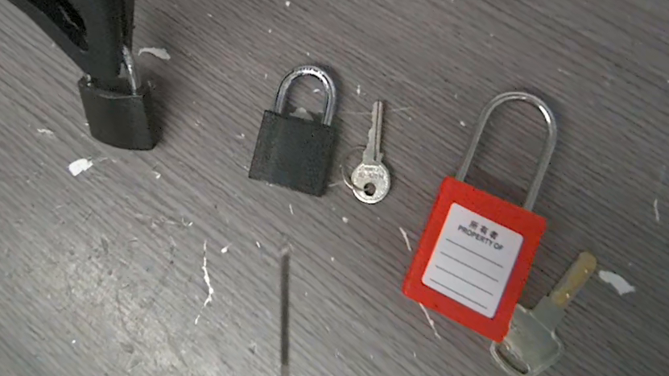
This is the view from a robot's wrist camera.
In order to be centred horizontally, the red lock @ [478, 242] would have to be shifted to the left.
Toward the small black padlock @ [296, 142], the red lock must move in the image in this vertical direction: up.
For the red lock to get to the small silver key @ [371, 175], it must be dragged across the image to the left.
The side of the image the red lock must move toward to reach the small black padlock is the left.
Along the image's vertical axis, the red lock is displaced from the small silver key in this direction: down.
